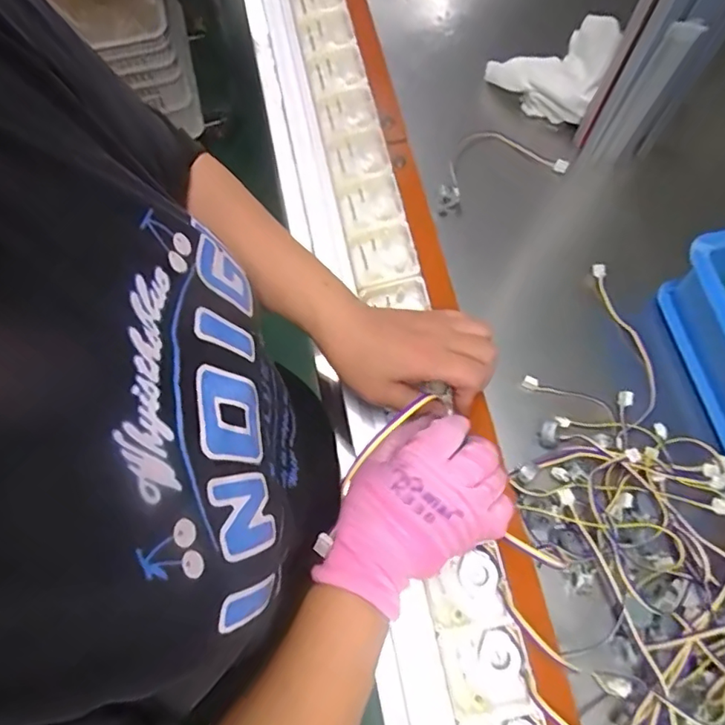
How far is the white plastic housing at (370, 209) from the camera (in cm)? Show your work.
Opposite edges: (340, 215), (398, 192)
True size ~ 5.4 cm
Apparent size = sqrt((398 - 340)**2 + (215 - 192)**2) = 62 px
Focal length ~ 550 px
Depth = focal length * true size / apparent size = 550 * 5.4 / 62 = 47.9 cm
